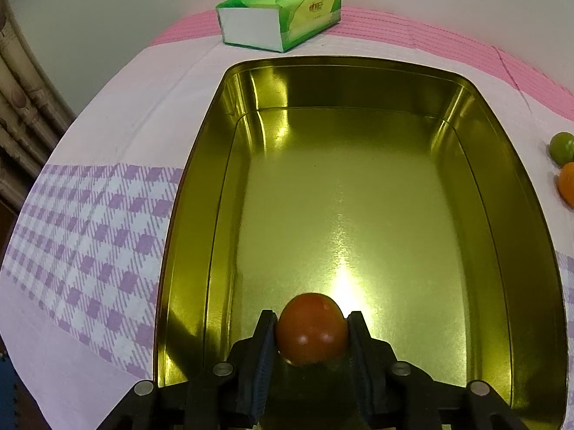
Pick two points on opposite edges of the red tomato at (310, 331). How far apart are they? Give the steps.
True size ≈ 2.9 cm
Opposite edges: (304, 293), (316, 362)
Size in pixels = √((316 − 304)² + (362 − 293)²) = 70 px
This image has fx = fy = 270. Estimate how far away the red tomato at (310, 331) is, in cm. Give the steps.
Distance from the camera = focal length × true size ÷ size in pixels = 270 × 2.9 ÷ 70 = 11.2 cm
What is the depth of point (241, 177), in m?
0.163
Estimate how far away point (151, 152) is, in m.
0.178
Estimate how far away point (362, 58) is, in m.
0.144
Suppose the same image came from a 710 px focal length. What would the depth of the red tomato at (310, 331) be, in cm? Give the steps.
Distance from the camera = focal length × true size ÷ size in pixels = 710 × 2.9 ÷ 70 = 29.4 cm
